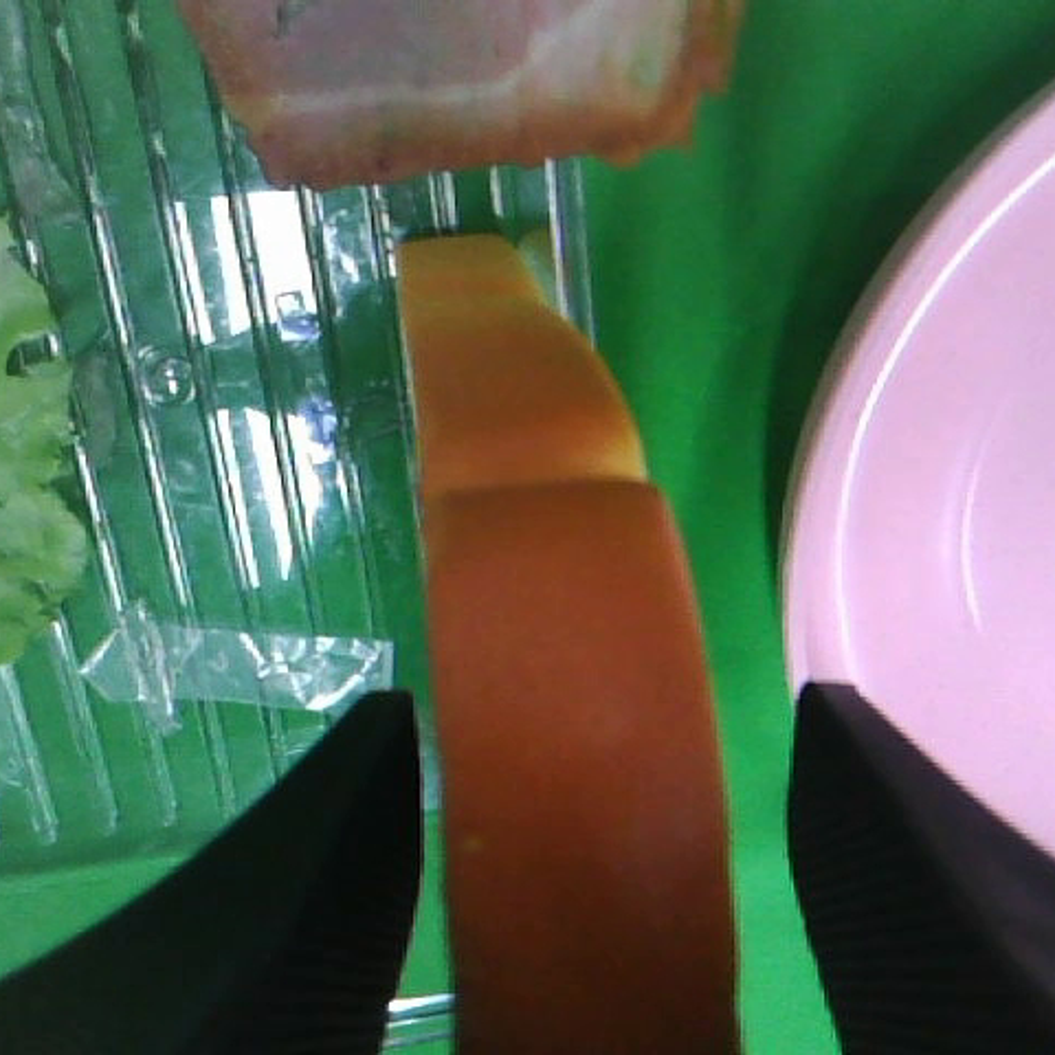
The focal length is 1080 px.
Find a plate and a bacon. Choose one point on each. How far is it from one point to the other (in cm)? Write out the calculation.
Plate: at (1047, 532), depth ≈ 21.2 cm
Bacon: at (348, 89), depth ≈ 16.8 cm
Offset across the image ≈ 14.4 cm
Depth offset = 21.2 - 16.8 = 4.4 cm
Distance = √(offset across the image² + depth offset²) = √(14.4² + 4.4²) = 15.1 cm
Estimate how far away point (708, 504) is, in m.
0.206
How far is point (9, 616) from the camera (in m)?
0.192
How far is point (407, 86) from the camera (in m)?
0.168
